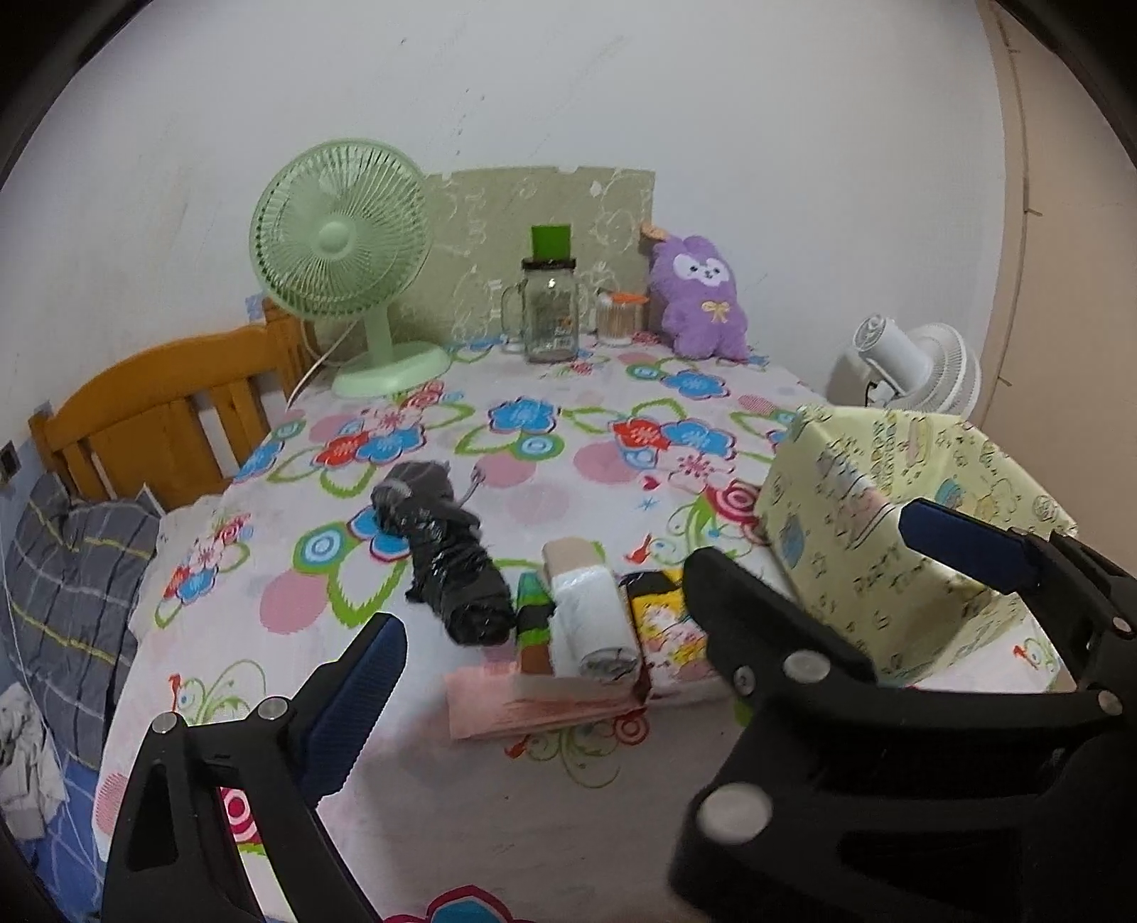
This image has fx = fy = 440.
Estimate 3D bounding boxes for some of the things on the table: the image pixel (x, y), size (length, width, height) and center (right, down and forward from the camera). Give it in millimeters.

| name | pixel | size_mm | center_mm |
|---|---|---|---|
| black plastic wrapped object | [454, 574] | [147, 57, 41] | [-79, 51, 256] |

